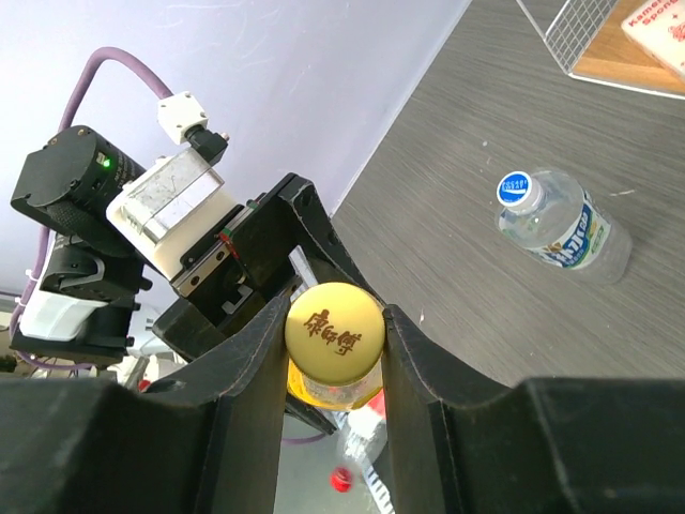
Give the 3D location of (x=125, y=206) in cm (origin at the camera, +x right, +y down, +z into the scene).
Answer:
(-10.1, -2.3, 19.3)

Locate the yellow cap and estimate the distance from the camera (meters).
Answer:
[334,334], 0.120 meters

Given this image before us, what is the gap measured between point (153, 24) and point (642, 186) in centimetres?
67.3

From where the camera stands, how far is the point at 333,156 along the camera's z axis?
845 millimetres

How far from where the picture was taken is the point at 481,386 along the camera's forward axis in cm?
7.4

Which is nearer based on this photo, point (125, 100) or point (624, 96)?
point (624, 96)

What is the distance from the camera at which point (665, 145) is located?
1.428ft

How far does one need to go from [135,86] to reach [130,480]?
731mm

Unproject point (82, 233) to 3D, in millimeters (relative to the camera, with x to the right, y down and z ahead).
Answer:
(-162, -14, 258)

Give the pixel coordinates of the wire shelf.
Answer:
[583, 39]

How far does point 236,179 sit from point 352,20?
1.139 ft

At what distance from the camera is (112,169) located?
0.242 m

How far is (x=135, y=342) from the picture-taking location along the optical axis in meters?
0.519

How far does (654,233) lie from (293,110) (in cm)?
58.3

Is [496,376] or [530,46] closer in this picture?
[496,376]

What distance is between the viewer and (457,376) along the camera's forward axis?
0.079 m

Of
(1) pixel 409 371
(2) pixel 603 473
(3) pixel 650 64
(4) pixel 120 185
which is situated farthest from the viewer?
(3) pixel 650 64

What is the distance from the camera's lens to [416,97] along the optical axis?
75.1 cm

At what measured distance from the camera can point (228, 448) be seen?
67mm
